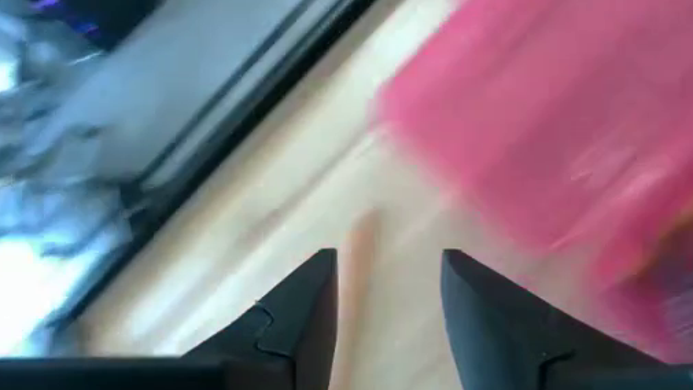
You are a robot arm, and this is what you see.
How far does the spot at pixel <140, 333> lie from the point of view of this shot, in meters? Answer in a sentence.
From the lens, the spot at pixel <140, 333> is about 0.38 meters away.
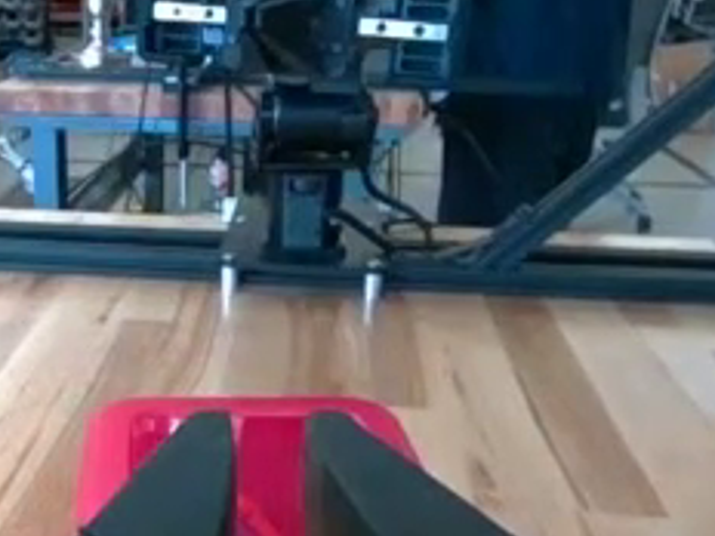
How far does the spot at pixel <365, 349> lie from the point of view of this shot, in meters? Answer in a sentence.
From the lens, the spot at pixel <365, 349> is about 0.65 meters away.
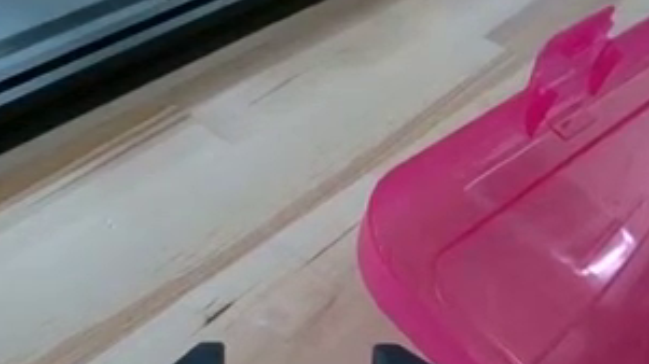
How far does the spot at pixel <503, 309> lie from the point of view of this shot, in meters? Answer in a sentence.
From the lens, the spot at pixel <503, 309> is about 0.22 meters away.
